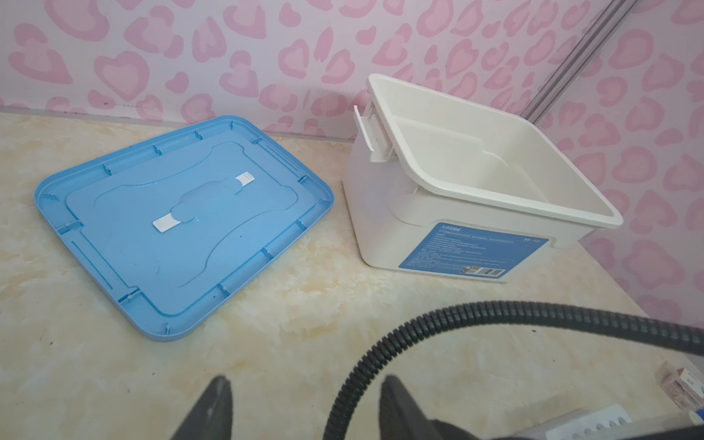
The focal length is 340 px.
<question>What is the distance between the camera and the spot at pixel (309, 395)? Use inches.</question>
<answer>Estimated at 14 in.</answer>
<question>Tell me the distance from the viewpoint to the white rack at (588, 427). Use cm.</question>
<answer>Somewhere near 42 cm.</answer>
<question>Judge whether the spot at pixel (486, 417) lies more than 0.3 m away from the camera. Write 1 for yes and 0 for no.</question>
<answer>1</answer>
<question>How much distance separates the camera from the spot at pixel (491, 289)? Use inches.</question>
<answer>The depth is 23 in.</answer>
